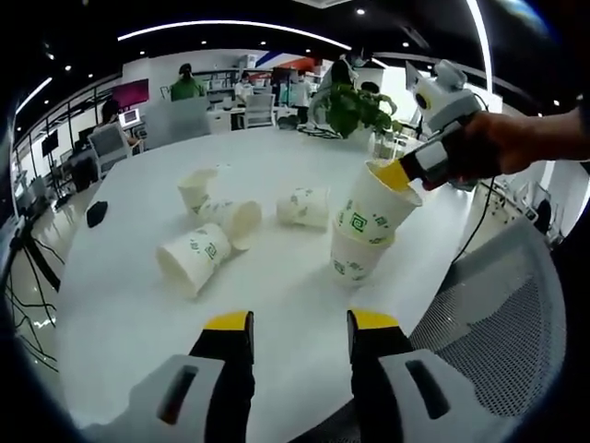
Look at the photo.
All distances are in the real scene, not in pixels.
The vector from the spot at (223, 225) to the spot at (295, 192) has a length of 0.127 m.
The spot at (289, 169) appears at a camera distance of 0.543 m.
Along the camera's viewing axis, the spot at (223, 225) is 0.242 m out.
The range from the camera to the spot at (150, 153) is 0.690 m.
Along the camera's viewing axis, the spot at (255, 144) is 0.752 m out.
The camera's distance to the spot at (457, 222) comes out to 0.391 m.
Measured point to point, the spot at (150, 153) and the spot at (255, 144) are 0.537 m apart.
